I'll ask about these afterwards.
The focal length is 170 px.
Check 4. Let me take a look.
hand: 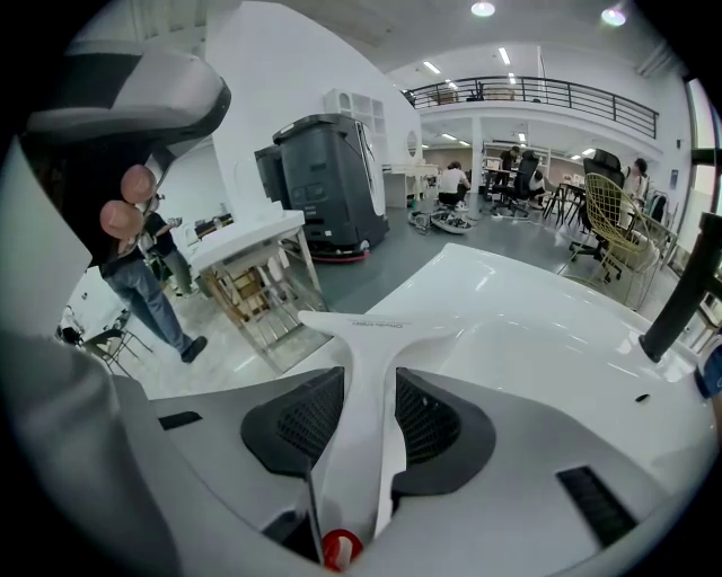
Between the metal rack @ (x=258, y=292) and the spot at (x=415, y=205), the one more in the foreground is the metal rack @ (x=258, y=292).
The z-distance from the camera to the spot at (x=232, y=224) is 0.92 metres.
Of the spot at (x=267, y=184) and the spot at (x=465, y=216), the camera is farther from the spot at (x=465, y=216).
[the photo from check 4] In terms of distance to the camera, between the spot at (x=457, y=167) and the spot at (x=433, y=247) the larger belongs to the spot at (x=457, y=167).
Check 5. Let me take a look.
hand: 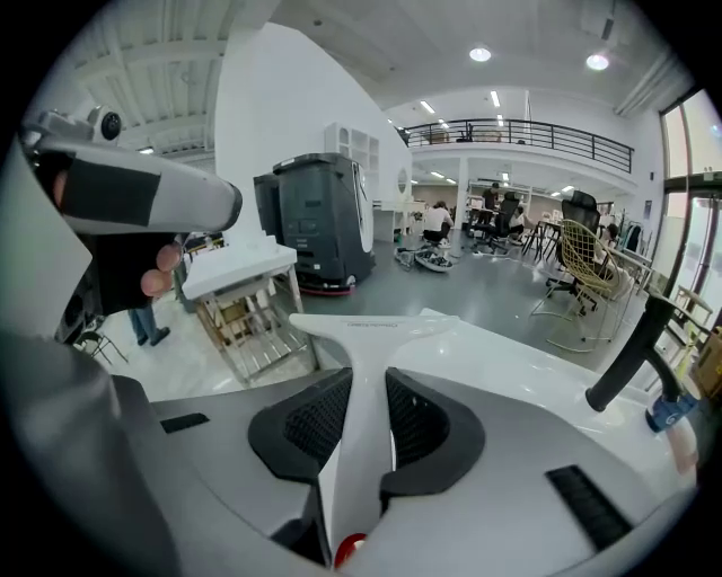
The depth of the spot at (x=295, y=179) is 1.00 metres.
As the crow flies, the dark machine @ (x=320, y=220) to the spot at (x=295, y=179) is 0.35 metres.
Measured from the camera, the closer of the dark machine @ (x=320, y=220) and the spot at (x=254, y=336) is the dark machine @ (x=320, y=220).
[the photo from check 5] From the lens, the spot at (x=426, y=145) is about 4.35 metres away.
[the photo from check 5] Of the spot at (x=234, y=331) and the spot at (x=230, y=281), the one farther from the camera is the spot at (x=234, y=331).
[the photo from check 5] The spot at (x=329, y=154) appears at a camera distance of 0.90 metres.
